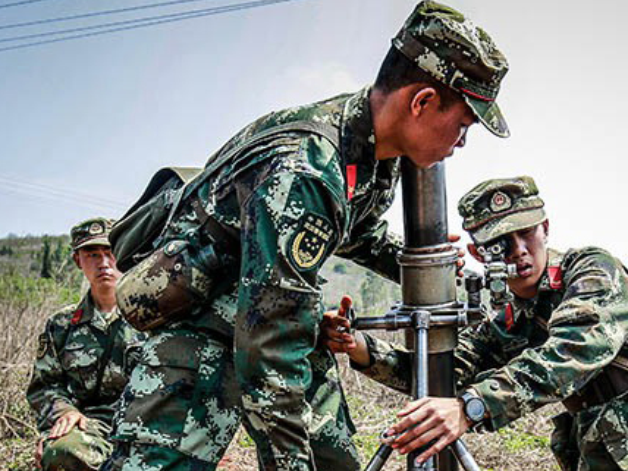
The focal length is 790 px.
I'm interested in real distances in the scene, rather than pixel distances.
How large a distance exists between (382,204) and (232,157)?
0.66 meters

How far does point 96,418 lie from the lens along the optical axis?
5161 mm

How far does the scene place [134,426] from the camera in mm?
2482

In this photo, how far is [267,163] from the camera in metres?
2.42

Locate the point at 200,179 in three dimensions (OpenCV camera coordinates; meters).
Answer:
(-0.37, -0.18, 2.76)

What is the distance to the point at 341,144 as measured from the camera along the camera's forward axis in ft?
8.52

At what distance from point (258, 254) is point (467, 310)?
707 millimetres

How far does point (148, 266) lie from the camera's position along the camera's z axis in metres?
2.60

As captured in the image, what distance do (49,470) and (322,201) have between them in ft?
10.8

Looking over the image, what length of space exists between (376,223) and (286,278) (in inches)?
36.2

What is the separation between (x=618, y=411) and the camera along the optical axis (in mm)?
2942

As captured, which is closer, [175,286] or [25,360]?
[175,286]

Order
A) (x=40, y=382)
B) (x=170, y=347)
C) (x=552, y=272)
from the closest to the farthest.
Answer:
(x=170, y=347) < (x=552, y=272) < (x=40, y=382)

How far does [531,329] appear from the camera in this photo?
3.41 m

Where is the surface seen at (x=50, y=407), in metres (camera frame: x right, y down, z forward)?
(-1.60, 1.07, 5.08)

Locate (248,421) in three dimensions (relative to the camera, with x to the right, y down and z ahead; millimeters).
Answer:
(-181, 539, 2280)

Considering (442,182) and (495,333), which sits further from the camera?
(495,333)

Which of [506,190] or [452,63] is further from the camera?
[506,190]

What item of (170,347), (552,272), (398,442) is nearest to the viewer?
(398,442)

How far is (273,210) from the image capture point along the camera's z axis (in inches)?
89.6

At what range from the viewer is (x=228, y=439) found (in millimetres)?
2527

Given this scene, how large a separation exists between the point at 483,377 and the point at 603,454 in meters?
0.84

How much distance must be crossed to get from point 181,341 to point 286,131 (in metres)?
0.75
